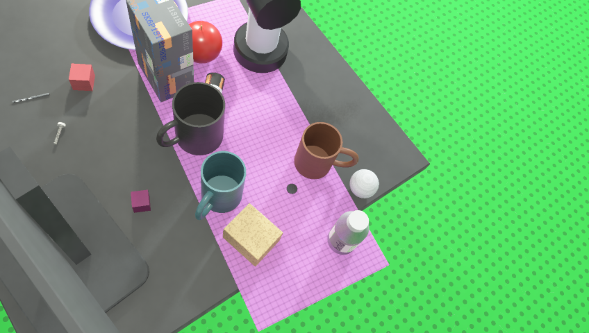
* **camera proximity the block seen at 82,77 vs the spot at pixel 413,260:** The block seen at 82,77.
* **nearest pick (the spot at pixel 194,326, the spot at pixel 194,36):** The spot at pixel 194,36.
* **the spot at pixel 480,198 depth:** 7 feet.
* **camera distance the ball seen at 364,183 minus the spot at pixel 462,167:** -4 feet.
